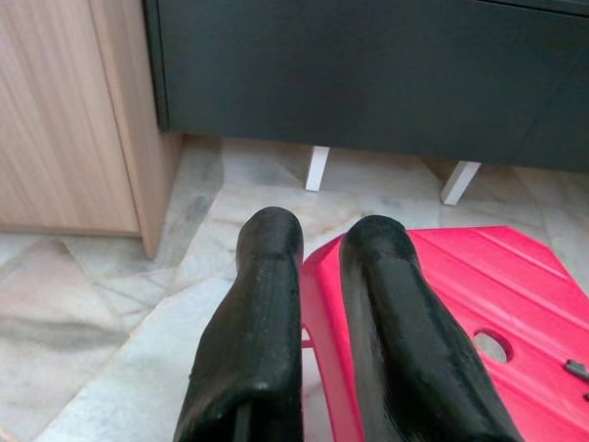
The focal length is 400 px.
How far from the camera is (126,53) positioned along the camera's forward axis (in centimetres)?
58.0

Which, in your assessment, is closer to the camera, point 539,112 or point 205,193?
point 539,112

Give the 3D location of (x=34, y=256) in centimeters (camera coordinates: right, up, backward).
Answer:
(-53.9, -7.4, -82.0)

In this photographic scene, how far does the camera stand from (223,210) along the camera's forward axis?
3.247 ft

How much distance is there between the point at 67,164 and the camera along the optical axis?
0.653 meters

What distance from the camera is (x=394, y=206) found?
1102 mm

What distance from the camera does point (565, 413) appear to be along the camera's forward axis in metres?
0.303

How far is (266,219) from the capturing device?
100 mm

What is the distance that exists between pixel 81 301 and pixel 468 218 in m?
0.977

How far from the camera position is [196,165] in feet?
3.569

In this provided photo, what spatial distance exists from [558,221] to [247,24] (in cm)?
104.7

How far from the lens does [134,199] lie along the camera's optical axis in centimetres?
72.4

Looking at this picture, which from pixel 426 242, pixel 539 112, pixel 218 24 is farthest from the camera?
pixel 539 112

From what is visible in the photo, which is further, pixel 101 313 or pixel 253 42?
pixel 101 313

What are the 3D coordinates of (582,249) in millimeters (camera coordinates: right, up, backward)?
(799, -80, -1104)

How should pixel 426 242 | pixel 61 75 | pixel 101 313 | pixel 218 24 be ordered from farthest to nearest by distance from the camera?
pixel 101 313
pixel 218 24
pixel 61 75
pixel 426 242

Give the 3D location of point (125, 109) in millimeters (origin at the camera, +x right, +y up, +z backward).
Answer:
(-253, 167, -593)

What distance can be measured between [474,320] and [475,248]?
9.1 centimetres

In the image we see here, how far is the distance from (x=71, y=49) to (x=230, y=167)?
0.607 meters

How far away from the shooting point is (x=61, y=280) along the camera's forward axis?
31.32 inches

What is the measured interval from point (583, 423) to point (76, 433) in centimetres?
67.6

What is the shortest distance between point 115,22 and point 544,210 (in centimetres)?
121.5
